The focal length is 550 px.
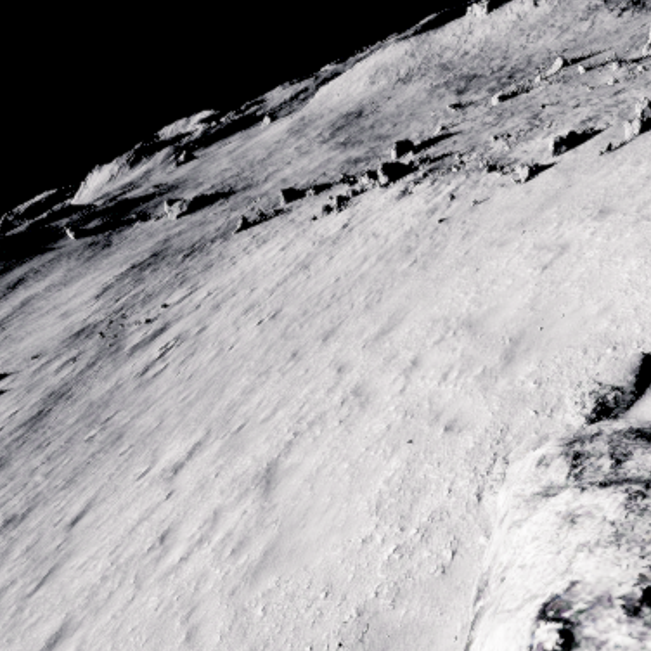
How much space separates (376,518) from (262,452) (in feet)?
12.3

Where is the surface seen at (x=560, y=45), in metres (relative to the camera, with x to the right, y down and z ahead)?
(25.14, -30.02, 65.61)

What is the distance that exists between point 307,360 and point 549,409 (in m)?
6.97

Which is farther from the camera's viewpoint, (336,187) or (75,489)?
(336,187)

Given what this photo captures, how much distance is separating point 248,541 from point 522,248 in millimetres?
7336

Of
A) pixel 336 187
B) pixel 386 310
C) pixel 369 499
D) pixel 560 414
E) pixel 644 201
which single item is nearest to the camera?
pixel 560 414

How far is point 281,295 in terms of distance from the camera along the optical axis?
19942 millimetres

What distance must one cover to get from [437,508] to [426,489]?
410mm

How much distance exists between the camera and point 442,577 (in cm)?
510

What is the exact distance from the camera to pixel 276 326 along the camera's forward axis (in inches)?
657

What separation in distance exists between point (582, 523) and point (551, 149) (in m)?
14.5

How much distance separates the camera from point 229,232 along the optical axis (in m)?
48.8

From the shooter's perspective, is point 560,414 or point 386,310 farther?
point 386,310

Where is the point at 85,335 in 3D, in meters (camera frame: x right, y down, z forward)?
(-15.17, 0.66, 33.82)

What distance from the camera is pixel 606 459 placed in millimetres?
4506

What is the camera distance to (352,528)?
21.6ft

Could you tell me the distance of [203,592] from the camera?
279 inches

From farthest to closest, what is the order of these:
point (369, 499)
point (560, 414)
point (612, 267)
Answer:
point (612, 267)
point (369, 499)
point (560, 414)

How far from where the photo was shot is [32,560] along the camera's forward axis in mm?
11003

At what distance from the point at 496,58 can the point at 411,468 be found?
273ft

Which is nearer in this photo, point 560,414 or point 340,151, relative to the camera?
point 560,414

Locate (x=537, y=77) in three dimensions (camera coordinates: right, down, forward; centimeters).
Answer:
(1773, -2081, 5083)

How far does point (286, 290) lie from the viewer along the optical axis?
2023 centimetres
